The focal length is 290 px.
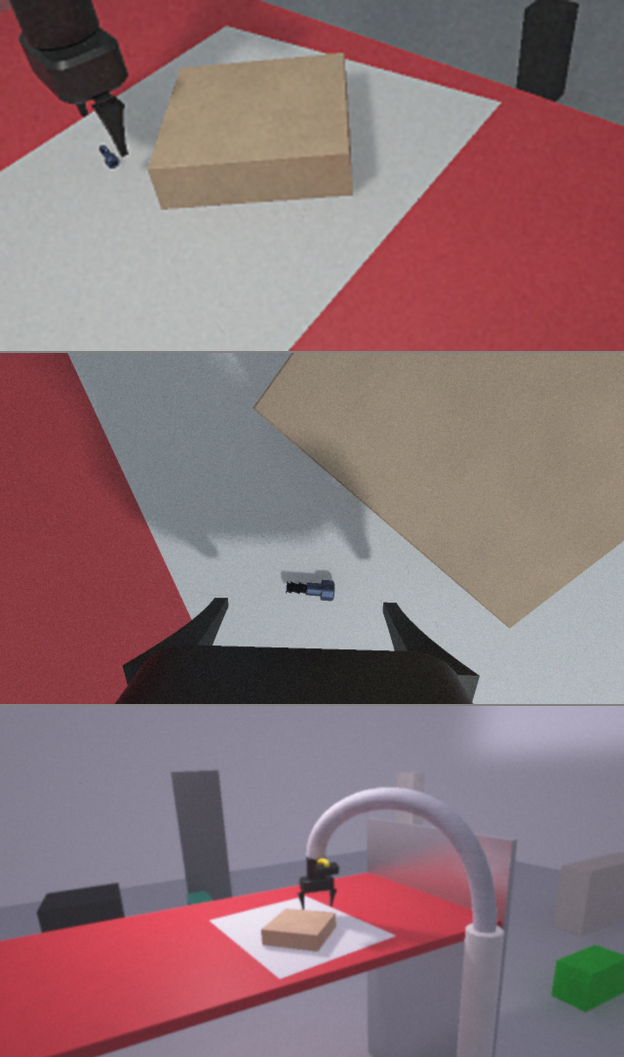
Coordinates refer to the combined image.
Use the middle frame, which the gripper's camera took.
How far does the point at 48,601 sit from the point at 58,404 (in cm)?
12.5

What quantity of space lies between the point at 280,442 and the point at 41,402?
0.402 feet

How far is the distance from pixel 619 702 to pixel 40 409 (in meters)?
0.426

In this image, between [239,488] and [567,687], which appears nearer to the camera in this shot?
[239,488]

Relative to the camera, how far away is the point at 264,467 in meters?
0.157

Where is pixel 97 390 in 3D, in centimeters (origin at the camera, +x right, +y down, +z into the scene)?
(-10.8, -6.9, 14.4)

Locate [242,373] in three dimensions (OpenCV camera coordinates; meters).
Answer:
(-0.034, -0.077, 0.142)

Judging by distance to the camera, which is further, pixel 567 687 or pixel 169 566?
pixel 567 687

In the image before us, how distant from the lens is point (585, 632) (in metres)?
0.196

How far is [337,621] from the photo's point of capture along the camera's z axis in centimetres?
19.2

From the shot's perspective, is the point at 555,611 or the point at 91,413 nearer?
the point at 91,413

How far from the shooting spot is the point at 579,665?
0.675 ft

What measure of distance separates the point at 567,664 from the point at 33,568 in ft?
1.194

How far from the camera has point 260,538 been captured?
0.172 m

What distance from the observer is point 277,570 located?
0.586 feet

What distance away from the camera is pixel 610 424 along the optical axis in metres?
0.108

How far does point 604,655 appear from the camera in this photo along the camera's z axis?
203 mm
